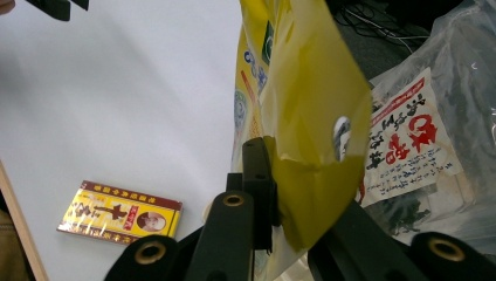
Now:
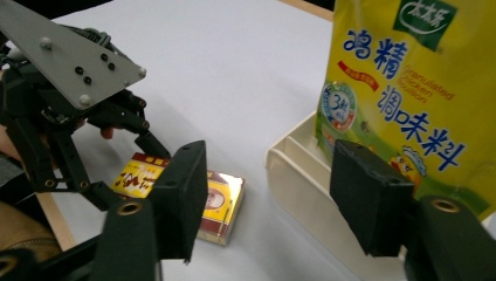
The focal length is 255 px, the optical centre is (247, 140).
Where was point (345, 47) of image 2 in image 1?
hidden
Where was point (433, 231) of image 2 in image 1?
on the gripper
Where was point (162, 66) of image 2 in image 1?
[138, 74]
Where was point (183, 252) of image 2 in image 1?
on the gripper
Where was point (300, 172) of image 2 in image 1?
hidden
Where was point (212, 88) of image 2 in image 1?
[181, 111]
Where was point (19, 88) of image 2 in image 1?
out of view
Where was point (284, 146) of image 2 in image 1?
hidden
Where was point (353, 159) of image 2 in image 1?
on the gripper
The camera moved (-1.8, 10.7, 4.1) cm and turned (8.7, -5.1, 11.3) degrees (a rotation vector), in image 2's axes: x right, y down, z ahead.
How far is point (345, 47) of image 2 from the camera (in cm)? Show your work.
Same point in image 1: hidden, so can't triangulate
Depth ≈ 17.8 cm
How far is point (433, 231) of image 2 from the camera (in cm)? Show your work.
Same point in image 1: it moves with the camera, so can't triangulate
Depth ≈ 5.8 cm
